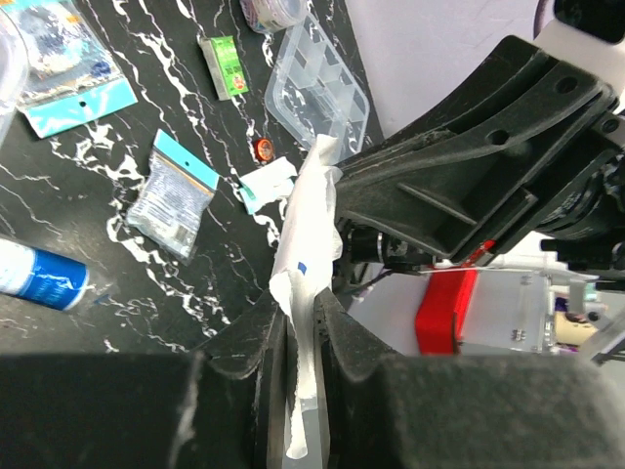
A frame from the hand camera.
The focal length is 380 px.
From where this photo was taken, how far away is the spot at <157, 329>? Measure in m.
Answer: ~0.350 meters
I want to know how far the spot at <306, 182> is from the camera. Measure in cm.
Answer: ~15.3 centimeters
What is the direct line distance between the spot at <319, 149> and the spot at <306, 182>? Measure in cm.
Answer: ~2.0 centimeters
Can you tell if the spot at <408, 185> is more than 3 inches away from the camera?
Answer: yep
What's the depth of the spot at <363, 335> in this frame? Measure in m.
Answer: ~0.088 meters
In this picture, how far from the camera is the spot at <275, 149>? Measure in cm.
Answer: ~48.4 centimeters
